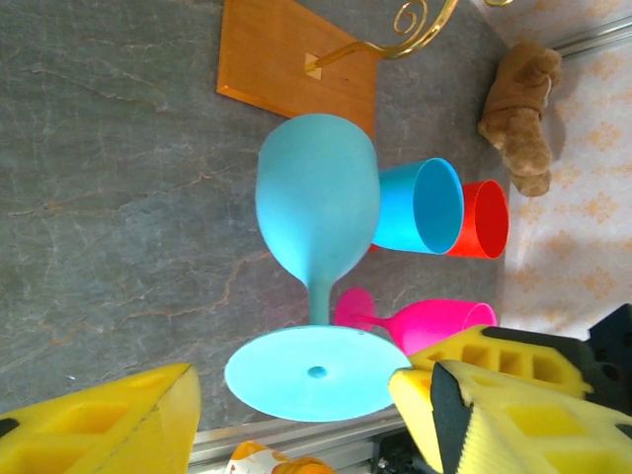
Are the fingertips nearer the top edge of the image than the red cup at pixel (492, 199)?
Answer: No.
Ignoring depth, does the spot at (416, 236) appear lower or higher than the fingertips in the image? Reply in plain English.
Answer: In the image, the spot at (416, 236) appears higher than the fingertips.
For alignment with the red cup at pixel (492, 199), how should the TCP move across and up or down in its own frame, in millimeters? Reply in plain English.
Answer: The in-plane displacement from the gripper axis to the red cup at pixel (492, 199) amounts to 191 millimeters right and 74 millimeters down.
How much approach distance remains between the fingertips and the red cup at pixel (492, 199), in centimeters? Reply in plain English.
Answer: Measured along the approach axis, the fingertips are short of the red cup at pixel (492, 199) by 33.1 centimeters.
